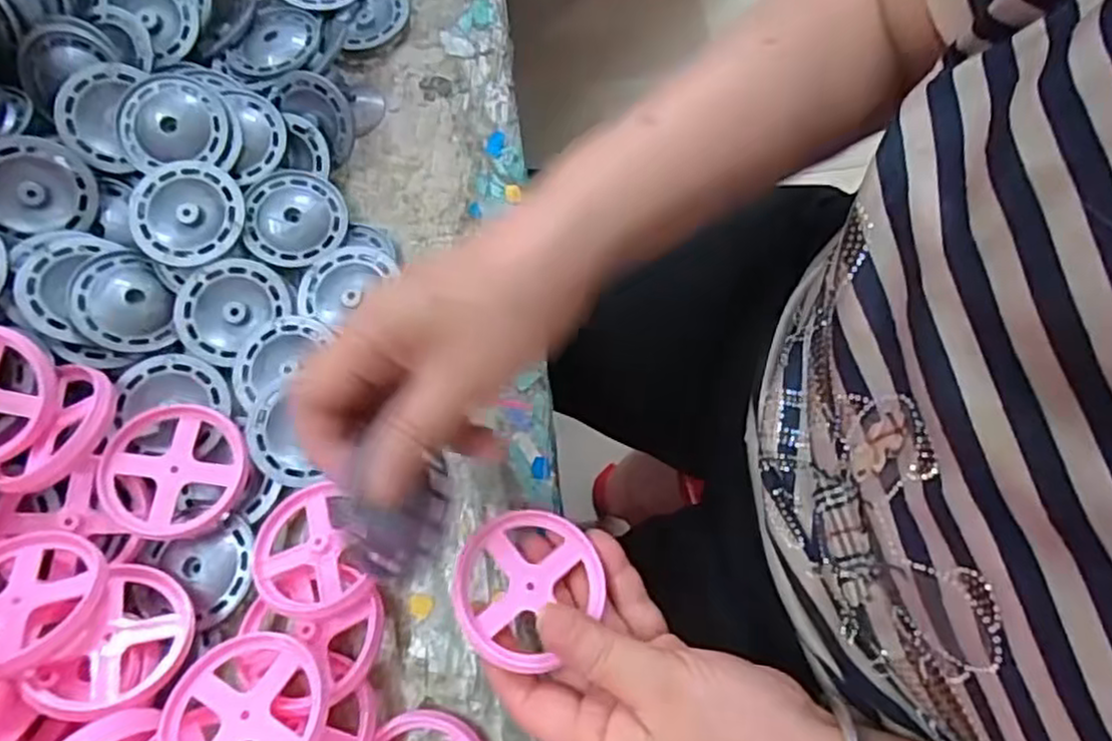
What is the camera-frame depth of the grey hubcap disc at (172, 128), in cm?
39.5
